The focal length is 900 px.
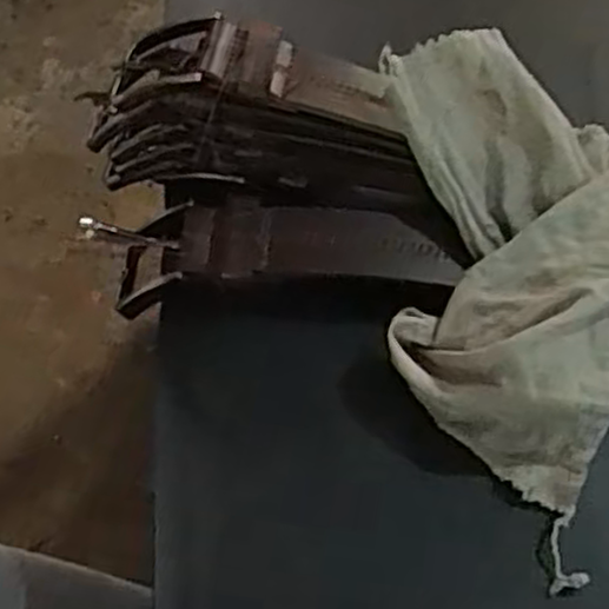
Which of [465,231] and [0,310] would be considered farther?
[0,310]

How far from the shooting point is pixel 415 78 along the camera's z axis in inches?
15.16

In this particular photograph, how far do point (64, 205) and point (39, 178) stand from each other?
0.297 ft

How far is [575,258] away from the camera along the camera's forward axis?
36.8cm

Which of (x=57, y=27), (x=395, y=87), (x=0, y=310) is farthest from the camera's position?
(x=57, y=27)

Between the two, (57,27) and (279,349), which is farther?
(57,27)

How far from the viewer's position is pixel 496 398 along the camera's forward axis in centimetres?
34.3

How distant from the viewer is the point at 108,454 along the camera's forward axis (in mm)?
1218

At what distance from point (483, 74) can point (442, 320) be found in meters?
0.110

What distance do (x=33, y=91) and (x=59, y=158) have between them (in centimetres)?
21.4

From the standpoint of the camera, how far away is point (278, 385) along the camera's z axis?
389mm

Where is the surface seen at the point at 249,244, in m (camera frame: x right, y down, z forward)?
(-0.024, -0.026, 0.387)

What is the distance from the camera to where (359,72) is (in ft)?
1.318

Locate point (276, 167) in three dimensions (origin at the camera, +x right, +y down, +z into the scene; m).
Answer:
(-0.013, -0.064, 0.420)

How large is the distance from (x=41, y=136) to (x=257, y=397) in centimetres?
130.3

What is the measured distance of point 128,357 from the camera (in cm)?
128.5

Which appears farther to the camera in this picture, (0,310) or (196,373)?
(0,310)

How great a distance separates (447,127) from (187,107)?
114mm

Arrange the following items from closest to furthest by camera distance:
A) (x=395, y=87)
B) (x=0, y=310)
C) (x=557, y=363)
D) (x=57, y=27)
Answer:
(x=557, y=363)
(x=395, y=87)
(x=0, y=310)
(x=57, y=27)

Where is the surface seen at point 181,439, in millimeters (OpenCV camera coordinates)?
(-51, 56, 380)

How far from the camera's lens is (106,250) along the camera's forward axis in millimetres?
1421

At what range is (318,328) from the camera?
40.2cm

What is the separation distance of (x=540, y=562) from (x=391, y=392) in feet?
0.285
